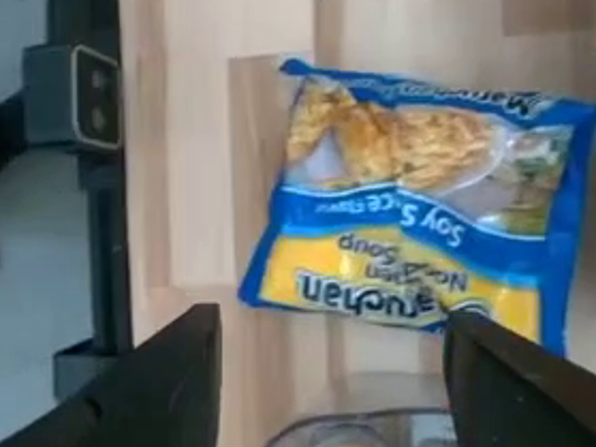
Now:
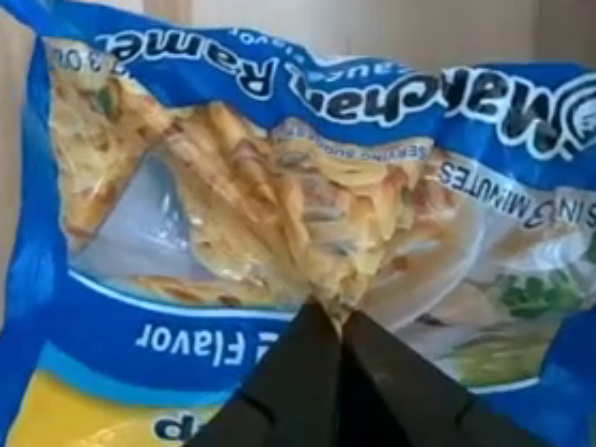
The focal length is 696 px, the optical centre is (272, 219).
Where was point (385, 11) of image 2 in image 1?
[450, 62]
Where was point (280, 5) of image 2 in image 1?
[390, 61]
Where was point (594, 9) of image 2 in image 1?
[578, 55]
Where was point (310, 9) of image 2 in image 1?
[409, 59]
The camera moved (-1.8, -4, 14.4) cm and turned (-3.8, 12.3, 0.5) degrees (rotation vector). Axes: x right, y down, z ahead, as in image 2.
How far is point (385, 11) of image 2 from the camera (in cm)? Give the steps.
In image 1: (450, 62)
Lens distortion: small
Corrected for the turn = (450, 62) rotated by (3.8, -12.3, -0.5) degrees = (297, 17)
Parallax in x = 297 - 385 = -88 px
Pixels from centre = 297 - 272 = 25 px
Depth = (focal length * move right - pixels from centre * move ahead) / parallax = (696 * (-1.8) - 25 * 14.4) / (-88) = (-1252.8 - 360) / (-88) = -1612.8 / (-88) = 18.3 cm
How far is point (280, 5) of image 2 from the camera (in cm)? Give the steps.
In image 1: (390, 61)
Lens distortion: small
Corrected for the turn = (390, 61) rotated by (3.8, -12.3, -0.5) degrees = (239, 14)
Parallax in x = 239 - 280 = -41 px
Pixels from centre = 239 - 272 = -33 px
Depth = (focal length * move right - pixels from centre * move ahead) / parallax = (696 * (-1.8) - (-33) * 14.4) / (-41) = (-1252.8 - (-475.2)) / (-41) = -777.6 / (-41) = 19.0 cm
